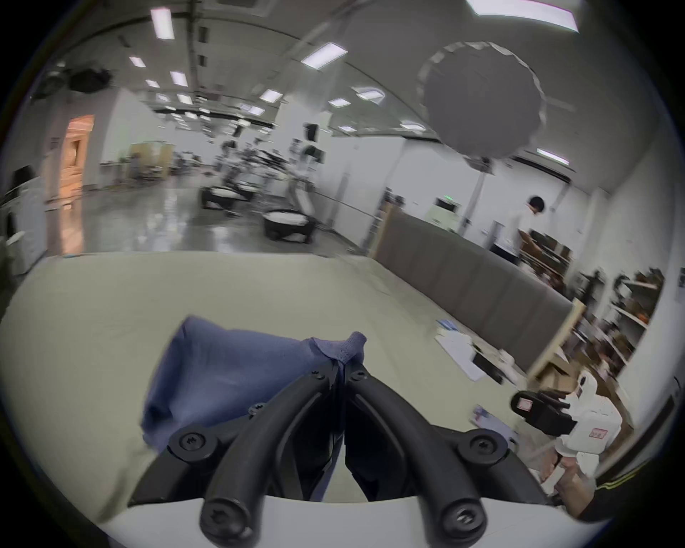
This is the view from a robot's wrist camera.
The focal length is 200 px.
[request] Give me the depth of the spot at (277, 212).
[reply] 2.42 meters
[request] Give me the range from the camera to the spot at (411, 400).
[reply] 0.40 meters
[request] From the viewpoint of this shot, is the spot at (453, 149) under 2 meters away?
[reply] Yes
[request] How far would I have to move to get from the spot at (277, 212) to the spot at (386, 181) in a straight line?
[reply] 1.52 meters
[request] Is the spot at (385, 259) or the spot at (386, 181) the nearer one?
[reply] The spot at (385, 259)
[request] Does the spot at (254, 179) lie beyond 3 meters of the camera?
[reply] Yes
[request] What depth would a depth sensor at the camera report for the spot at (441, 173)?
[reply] 6.46 meters
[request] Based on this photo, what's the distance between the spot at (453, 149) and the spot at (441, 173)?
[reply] 6.90 meters
